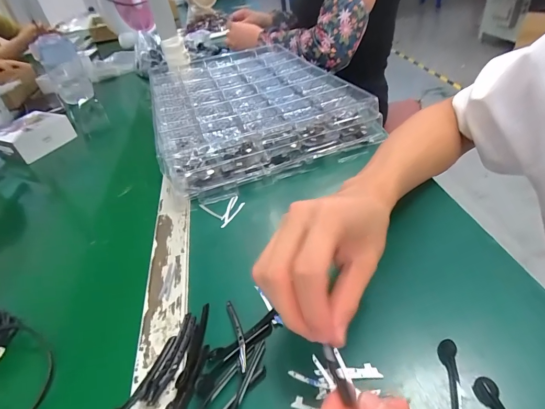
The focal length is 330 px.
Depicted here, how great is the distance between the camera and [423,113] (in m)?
0.40

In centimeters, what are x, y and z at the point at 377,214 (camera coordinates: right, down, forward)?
(8.0, 0.8, 25.0)

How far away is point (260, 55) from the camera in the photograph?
738mm

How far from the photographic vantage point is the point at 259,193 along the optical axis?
43.4 centimetres

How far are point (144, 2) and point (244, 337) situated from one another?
136.4 cm

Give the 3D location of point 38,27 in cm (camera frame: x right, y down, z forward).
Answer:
(-98.7, -74.6, 138.6)

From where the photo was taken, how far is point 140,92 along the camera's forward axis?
1.02 m

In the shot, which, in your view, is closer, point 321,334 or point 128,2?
point 321,334

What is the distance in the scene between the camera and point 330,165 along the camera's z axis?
0.45 m

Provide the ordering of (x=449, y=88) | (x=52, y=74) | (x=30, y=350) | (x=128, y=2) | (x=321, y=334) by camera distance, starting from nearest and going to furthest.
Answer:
(x=321, y=334)
(x=30, y=350)
(x=52, y=74)
(x=128, y=2)
(x=449, y=88)

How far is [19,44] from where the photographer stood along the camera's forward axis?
1318 millimetres

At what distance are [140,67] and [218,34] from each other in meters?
0.35

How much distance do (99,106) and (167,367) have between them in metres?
0.83

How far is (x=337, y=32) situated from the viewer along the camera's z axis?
695mm

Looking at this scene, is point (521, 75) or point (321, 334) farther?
point (521, 75)

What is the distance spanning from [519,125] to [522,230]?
126.0 centimetres

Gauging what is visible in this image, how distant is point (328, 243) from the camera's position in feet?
0.66

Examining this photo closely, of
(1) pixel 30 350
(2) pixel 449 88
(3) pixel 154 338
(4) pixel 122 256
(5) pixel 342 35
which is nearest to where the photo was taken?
(3) pixel 154 338

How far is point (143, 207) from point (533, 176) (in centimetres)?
104.8

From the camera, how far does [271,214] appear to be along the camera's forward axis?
1.469 ft

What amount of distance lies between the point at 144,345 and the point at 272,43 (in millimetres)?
724

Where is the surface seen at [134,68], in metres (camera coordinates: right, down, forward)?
(-0.410, -0.404, 0.976)

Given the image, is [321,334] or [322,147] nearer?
[321,334]
